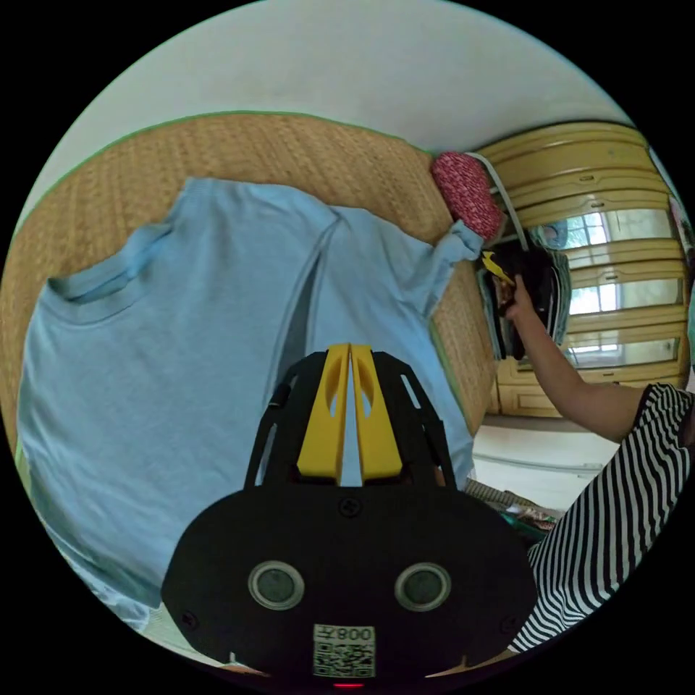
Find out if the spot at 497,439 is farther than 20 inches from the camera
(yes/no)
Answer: Yes.
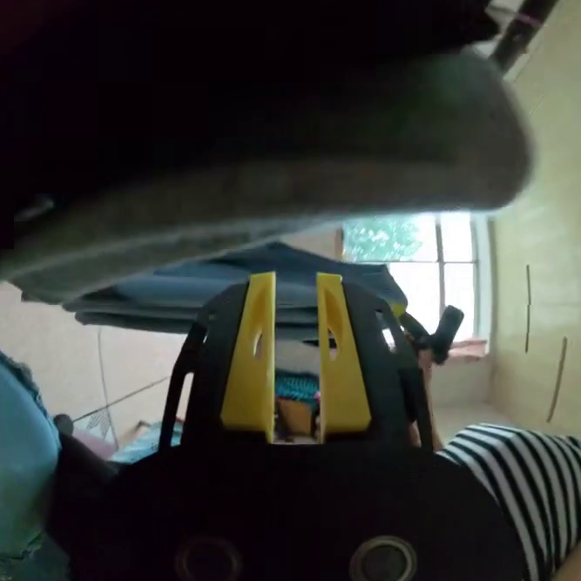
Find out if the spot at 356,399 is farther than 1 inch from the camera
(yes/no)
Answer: Yes.
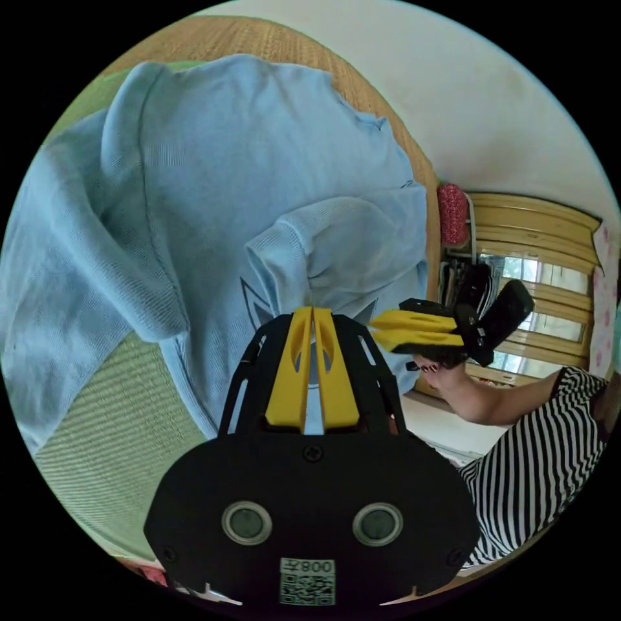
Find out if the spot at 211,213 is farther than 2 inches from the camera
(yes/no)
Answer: Yes.
